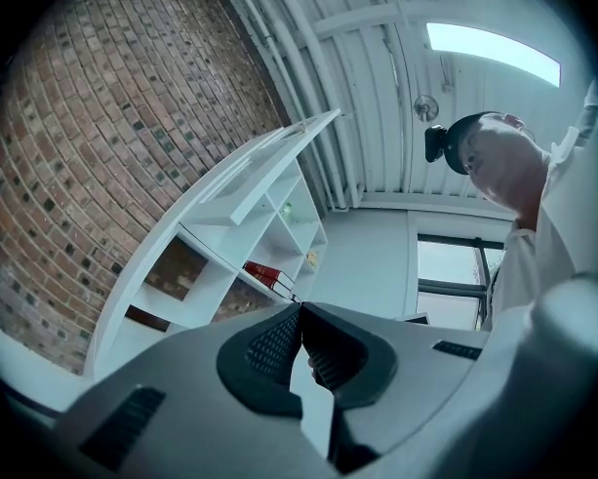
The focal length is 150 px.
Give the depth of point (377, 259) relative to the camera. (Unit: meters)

approximately 1.370 m

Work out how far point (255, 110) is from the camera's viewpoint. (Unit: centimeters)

approximately 78.8 cm

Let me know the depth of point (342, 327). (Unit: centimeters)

approximately 6.7 cm

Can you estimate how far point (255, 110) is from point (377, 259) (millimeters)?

approximately 1641 mm

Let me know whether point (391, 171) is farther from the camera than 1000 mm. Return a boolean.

true

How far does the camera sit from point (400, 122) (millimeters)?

approximately 1021 mm

